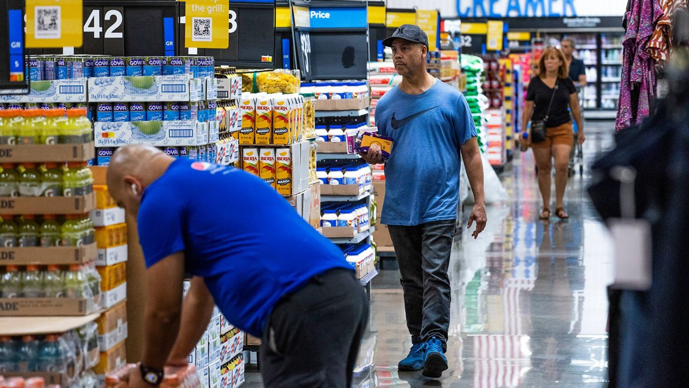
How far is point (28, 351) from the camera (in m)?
6.199
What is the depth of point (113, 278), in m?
6.961
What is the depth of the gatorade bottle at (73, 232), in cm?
660.9
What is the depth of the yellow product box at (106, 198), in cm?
695.3
